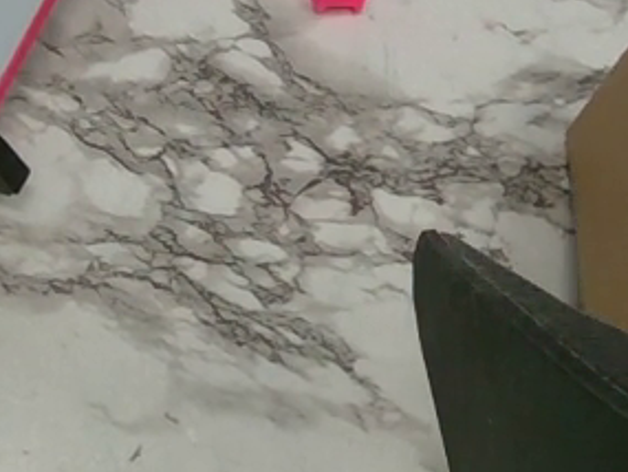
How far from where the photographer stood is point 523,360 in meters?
0.11

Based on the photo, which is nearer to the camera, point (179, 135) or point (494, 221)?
point (179, 135)

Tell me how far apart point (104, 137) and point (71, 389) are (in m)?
0.11

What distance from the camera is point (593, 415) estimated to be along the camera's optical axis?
0.09 m

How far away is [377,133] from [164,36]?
111 millimetres

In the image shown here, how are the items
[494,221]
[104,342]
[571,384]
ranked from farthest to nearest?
[494,221]
[104,342]
[571,384]

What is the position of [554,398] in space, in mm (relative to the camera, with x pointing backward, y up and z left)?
(-102, -16, -24)

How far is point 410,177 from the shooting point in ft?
1.49

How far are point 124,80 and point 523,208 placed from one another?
0.640 feet

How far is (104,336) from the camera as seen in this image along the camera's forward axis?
0.38 m

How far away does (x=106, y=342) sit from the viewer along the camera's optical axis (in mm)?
383

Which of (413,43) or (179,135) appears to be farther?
(413,43)

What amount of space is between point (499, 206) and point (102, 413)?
20.6 cm

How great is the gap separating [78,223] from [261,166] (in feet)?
0.29

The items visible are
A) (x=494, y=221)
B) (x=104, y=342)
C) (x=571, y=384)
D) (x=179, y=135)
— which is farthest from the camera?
(x=494, y=221)

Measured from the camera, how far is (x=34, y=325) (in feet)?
1.24

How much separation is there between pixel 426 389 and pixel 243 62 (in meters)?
0.17

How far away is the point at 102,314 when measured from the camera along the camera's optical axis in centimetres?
38.6

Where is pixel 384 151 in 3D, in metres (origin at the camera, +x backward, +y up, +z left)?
(-0.455, 0.040, -0.032)

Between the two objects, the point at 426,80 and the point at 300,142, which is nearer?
the point at 300,142

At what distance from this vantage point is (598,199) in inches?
17.38

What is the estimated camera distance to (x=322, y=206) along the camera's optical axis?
0.43 m

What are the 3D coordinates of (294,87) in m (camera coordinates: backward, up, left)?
(-0.455, 0.071, 0.010)
